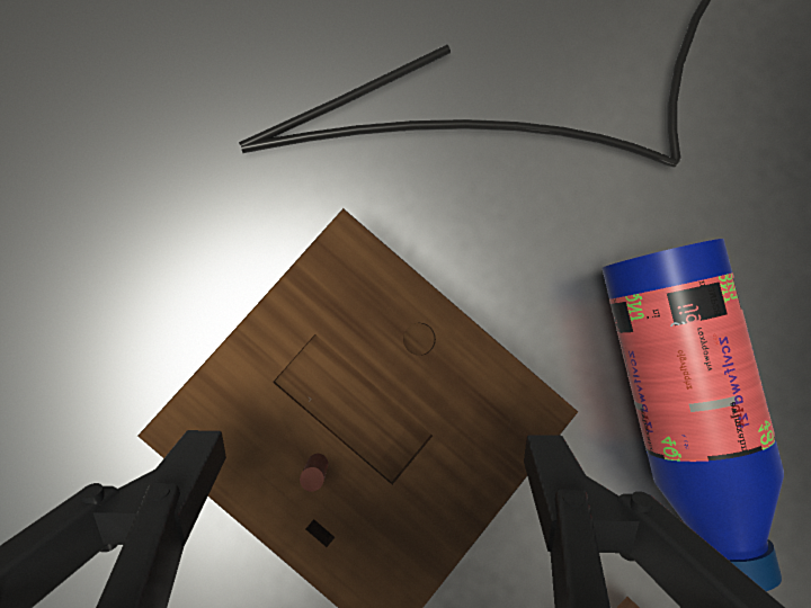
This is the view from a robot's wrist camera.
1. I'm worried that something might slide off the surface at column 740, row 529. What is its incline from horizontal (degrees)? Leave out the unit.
29
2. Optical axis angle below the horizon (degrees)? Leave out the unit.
84
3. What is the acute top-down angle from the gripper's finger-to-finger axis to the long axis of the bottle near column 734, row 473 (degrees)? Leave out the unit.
77
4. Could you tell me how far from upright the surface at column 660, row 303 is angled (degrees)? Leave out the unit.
49
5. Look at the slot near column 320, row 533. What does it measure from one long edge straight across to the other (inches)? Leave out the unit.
0.2
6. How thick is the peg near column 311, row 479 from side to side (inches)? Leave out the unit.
0.3
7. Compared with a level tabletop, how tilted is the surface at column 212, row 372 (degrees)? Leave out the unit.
0
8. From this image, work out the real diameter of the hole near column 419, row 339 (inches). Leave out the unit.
0.5
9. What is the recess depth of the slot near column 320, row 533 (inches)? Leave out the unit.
0.4
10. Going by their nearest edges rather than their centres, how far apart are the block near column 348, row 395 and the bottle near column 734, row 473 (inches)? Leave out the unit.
1.4
